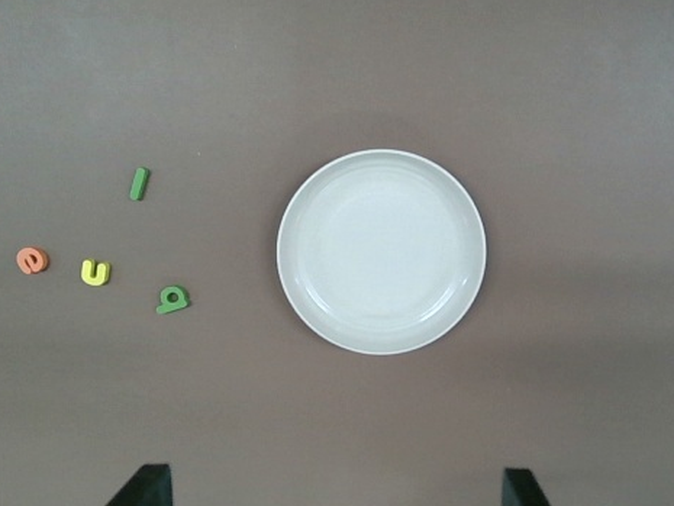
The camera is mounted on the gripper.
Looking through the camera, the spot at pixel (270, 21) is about 0.524m away.
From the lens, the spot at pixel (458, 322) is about 0.564m away.
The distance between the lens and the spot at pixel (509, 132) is 0.529m.
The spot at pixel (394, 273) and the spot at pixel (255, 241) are 0.141m apart.
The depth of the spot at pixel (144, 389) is 0.597m.
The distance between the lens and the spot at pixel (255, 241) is 0.562m.
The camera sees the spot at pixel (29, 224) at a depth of 0.571m.
